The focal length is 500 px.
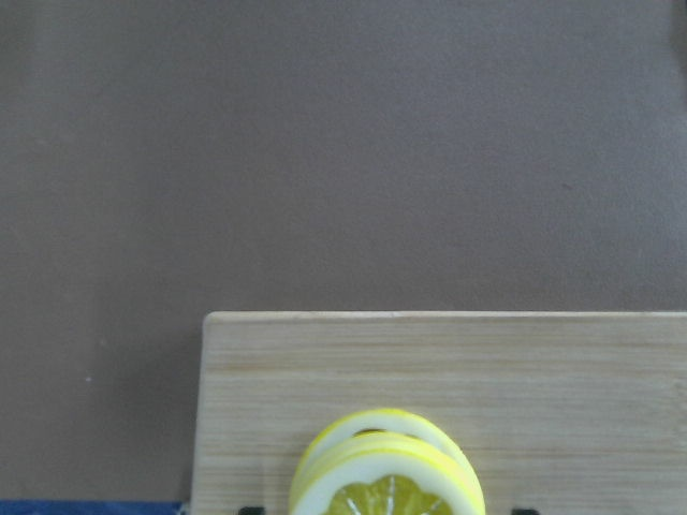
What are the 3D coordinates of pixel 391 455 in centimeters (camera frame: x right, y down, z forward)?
(1.3, 5.8, 14.3)

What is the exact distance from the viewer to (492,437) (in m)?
0.159

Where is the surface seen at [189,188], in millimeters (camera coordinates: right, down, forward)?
(-62, -27, 198)

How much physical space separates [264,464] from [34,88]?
0.182 meters

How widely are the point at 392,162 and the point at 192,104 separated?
86mm

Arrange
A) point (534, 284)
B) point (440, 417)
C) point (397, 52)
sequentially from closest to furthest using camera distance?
point (440, 417) < point (534, 284) < point (397, 52)

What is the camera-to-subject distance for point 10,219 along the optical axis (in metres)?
0.200

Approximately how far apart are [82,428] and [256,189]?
0.361 ft

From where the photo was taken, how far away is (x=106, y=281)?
193mm

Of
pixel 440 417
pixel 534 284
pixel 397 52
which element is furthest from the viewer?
pixel 397 52

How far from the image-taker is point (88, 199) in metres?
0.200

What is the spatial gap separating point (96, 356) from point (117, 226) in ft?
0.166

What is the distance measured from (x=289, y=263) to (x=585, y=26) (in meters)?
0.153

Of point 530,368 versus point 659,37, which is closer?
point 530,368

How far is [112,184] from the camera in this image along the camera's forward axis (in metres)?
0.200

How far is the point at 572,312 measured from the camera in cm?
16.6

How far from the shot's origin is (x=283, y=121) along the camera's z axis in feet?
0.659

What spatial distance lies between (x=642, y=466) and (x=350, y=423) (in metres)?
0.093

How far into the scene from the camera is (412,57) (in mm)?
203

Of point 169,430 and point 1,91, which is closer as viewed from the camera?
point 169,430

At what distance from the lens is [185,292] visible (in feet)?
0.624

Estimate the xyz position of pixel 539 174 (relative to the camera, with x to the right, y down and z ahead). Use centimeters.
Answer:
(7.5, -3.1, 19.1)

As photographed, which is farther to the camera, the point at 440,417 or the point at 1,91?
the point at 1,91
